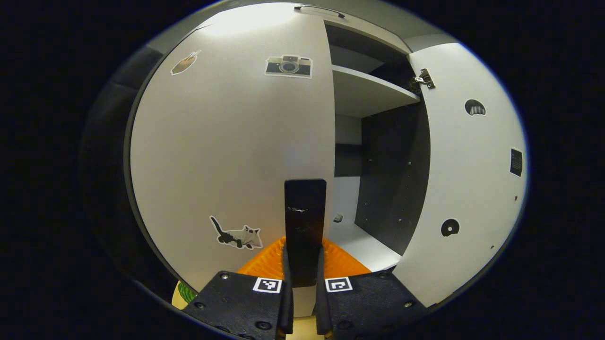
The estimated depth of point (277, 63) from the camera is 120 mm.
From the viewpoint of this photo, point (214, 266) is 137 mm away.
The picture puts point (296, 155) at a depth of 138 mm.
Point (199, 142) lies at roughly 117 mm from the camera.
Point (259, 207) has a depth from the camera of 138 mm.
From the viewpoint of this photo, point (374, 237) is 392 mm away.
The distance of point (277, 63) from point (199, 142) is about 123 mm.
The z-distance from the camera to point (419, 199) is 249 mm.
